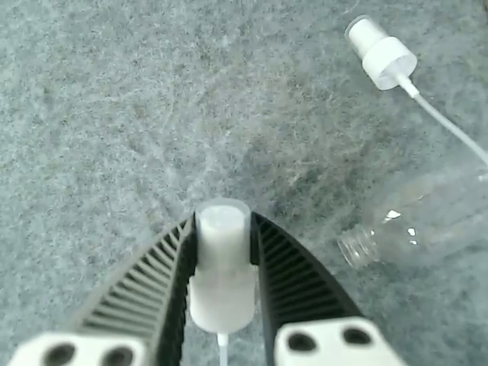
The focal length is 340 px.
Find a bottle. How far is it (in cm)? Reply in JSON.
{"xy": [432, 215], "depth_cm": 17.3}
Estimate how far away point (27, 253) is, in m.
0.19
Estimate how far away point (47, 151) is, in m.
0.20
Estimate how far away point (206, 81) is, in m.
0.20
